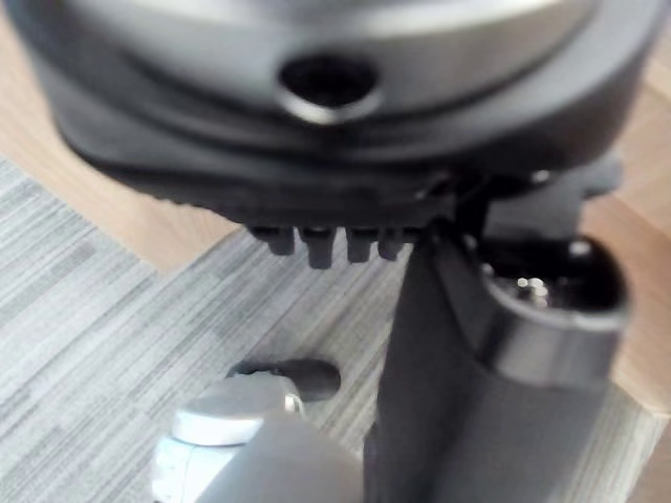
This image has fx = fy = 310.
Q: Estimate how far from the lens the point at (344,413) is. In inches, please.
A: 21.3 in.
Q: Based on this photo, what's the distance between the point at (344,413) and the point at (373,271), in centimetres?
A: 26.3 cm.
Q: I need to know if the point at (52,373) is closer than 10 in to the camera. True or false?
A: False.
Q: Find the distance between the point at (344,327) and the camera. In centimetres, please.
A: 58.3 cm.
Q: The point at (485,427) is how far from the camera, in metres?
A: 0.061 m.
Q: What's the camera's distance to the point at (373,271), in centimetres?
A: 62.4 cm.
